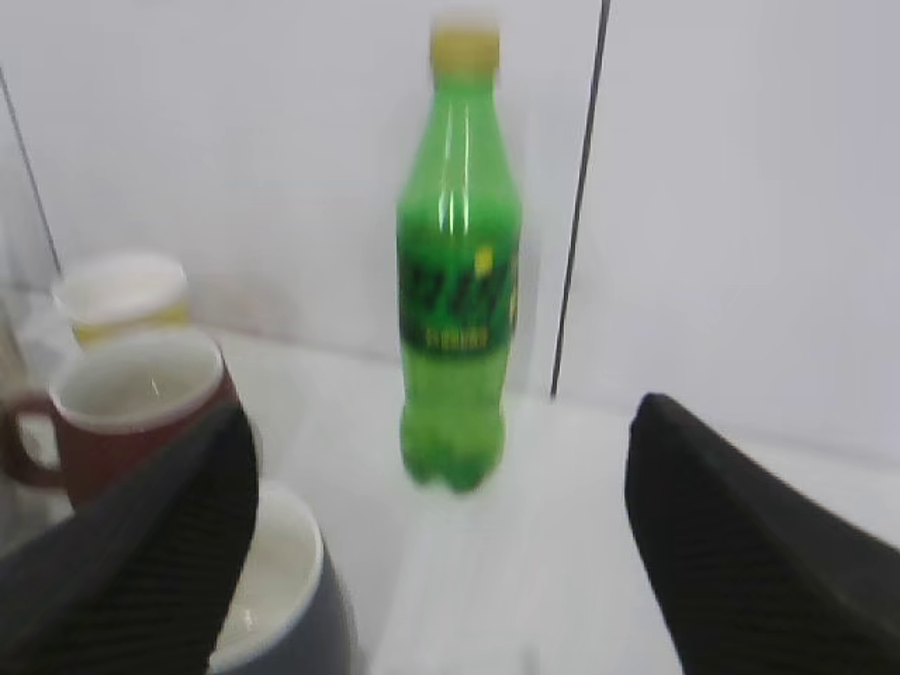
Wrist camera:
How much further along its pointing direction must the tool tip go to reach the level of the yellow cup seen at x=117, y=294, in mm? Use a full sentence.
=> Along the gripper's pointing direction, the yellow cup seen at x=117, y=294 lies ahead of the fingertips by 358 millimetres.
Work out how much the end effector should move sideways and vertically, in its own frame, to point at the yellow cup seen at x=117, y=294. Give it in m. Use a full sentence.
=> To center the yellow cup seen at x=117, y=294 on the tool axis, the gripper moves 0.226 metres left and 0.118 metres down.
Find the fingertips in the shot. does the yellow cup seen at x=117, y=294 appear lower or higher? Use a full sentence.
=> In the shot, the yellow cup seen at x=117, y=294 appears higher than the fingertips.
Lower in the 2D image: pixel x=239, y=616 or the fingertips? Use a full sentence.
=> In the 2D image, pixel x=239, y=616 appears lower than the fingertips.
